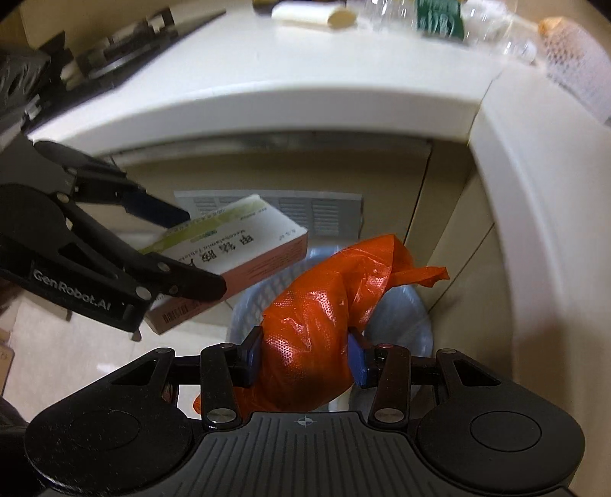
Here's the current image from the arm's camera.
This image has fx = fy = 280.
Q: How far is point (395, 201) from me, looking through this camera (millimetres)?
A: About 290 mm from the camera.
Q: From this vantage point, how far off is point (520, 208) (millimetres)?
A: Roughly 105 mm from the viewpoint.
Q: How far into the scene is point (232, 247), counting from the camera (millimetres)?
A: Its depth is about 192 mm.
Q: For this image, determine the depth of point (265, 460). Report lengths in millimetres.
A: Roughly 44 mm from the viewpoint.
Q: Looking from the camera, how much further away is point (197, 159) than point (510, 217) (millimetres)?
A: Just about 171 mm.
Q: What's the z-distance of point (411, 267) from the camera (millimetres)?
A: Depth: 163 mm.
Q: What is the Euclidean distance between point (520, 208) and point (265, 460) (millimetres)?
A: Looks like 140 mm.
